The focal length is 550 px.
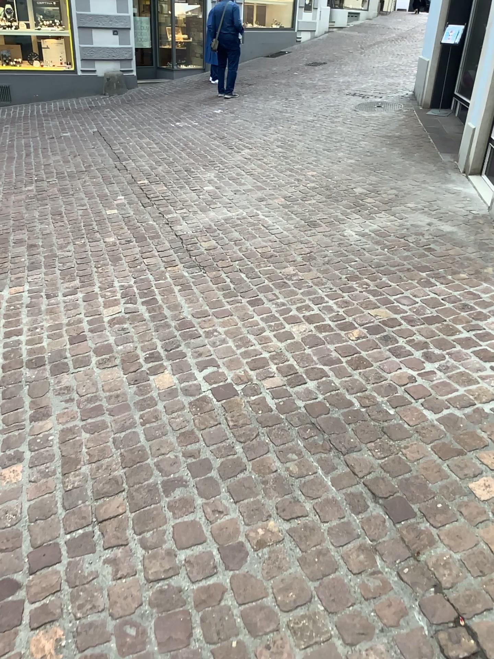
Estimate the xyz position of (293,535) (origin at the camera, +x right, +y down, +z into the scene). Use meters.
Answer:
(0.15, 0.65, 1.68)

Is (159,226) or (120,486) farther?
(159,226)

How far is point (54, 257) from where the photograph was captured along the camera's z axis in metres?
3.84

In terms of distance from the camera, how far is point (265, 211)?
14.2 ft

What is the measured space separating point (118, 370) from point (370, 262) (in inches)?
67.1

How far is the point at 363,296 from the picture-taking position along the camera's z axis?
118 inches

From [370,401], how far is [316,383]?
0.25m

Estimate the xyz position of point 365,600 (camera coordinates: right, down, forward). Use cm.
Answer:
(32, 75, 148)

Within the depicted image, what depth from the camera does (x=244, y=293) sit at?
3098mm

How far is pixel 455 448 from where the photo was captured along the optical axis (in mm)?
1950

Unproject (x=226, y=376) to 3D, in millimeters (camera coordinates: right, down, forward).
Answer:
(-87, 238, 2436)

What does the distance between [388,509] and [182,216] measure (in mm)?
3137

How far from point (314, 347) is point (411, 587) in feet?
4.06

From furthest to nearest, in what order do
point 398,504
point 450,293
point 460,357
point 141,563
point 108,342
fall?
point 450,293 → point 108,342 → point 460,357 → point 398,504 → point 141,563

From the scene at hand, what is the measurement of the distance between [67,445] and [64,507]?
0.32 metres

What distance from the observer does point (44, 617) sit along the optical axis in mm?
1520

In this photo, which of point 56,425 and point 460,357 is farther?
point 460,357

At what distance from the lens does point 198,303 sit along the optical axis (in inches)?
120

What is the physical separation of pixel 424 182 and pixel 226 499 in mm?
3857

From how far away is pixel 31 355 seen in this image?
273 cm

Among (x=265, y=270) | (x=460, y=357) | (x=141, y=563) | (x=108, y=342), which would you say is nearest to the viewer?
(x=141, y=563)

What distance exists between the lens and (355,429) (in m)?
2.07
